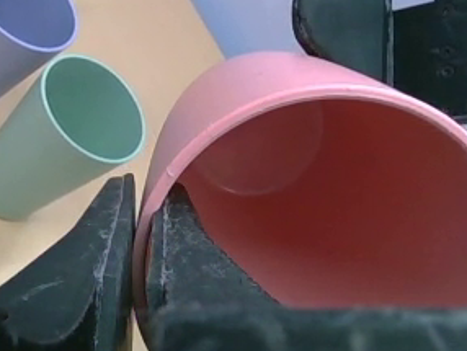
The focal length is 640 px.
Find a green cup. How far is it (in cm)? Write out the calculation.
Location: (90, 126)
Edge pixels: (26, 93), (77, 186)
Span in the image = sqrt((77 - 26)^2 + (186 - 93)^2) = 106 px
True span ≈ 7.4 cm
Distance = focal length * true span / span in the image = 640 * 7.4 / 106 = 44.7 cm
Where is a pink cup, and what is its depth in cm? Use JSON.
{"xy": [348, 195], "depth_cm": 17.7}
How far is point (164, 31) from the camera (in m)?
0.794
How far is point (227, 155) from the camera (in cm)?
20.1
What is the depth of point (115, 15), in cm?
74.0
